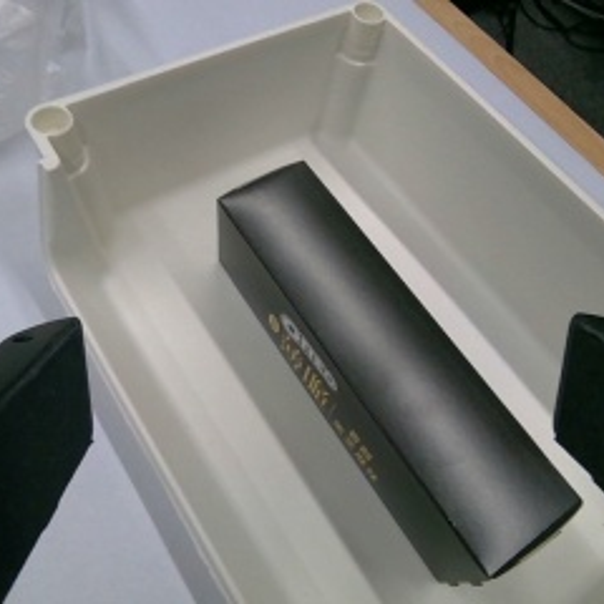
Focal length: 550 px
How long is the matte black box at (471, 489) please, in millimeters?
181mm.
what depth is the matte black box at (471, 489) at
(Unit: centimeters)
19.5cm.
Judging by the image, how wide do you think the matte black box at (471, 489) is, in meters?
0.063m.
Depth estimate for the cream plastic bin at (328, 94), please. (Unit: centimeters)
32.3cm.
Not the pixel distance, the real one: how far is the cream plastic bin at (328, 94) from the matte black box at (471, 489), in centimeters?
23.2cm.
